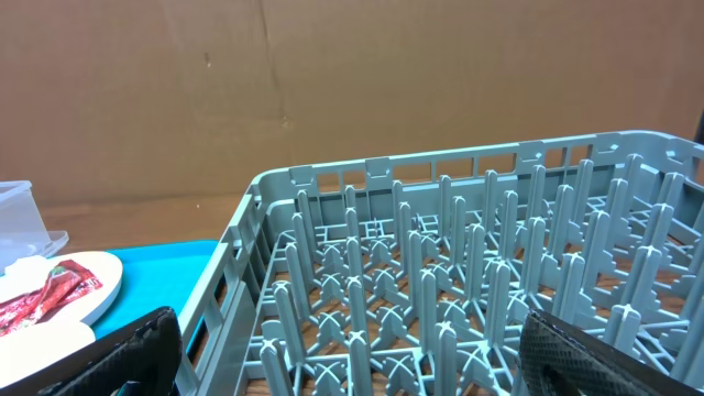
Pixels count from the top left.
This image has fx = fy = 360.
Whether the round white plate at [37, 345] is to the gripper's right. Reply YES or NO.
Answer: NO
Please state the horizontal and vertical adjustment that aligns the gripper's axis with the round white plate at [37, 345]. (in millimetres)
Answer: 268 mm left, then 172 mm down
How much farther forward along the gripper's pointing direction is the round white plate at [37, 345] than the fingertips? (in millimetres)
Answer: 149 mm
